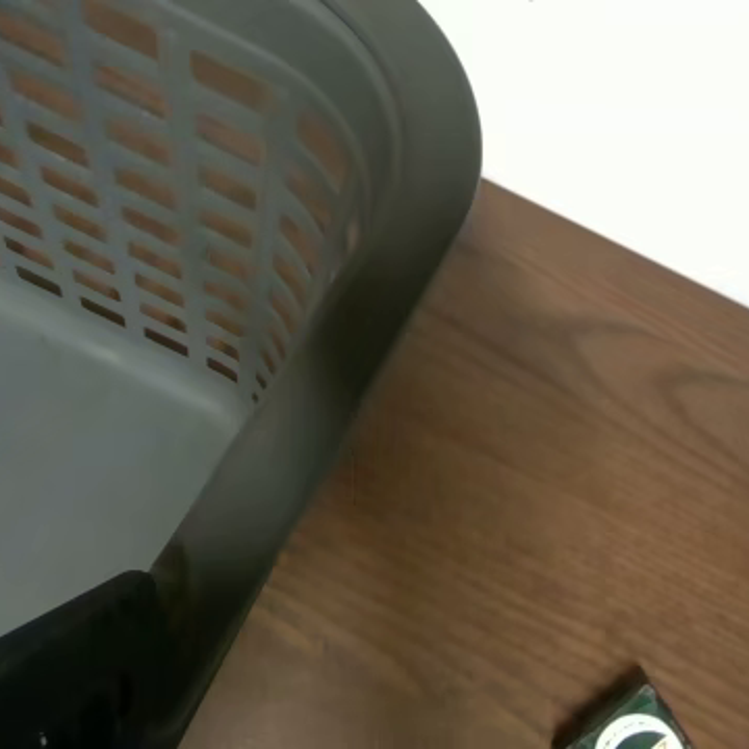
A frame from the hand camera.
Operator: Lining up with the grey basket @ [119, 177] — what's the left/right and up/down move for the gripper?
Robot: left 0.140 metres and up 0.026 metres
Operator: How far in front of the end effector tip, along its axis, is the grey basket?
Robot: around 0.199 metres
